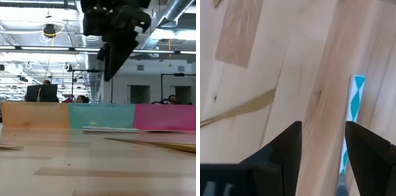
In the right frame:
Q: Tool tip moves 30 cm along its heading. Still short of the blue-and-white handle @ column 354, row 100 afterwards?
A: No
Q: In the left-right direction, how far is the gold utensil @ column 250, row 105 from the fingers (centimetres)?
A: Left: 8.7 cm
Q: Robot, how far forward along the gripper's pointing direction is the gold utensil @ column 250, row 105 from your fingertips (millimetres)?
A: 121 mm
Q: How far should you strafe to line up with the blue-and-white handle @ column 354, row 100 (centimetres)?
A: Right: 4.7 cm
